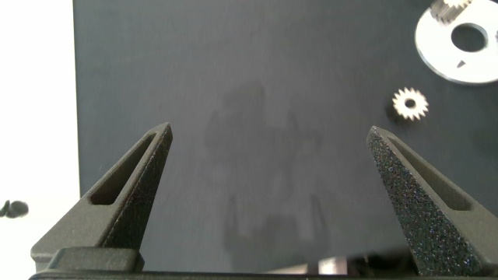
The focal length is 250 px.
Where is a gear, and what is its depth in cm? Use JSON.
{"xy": [410, 111], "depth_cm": 32.4}
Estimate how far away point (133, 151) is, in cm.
9.9
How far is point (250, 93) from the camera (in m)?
0.379
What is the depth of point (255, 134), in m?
0.363
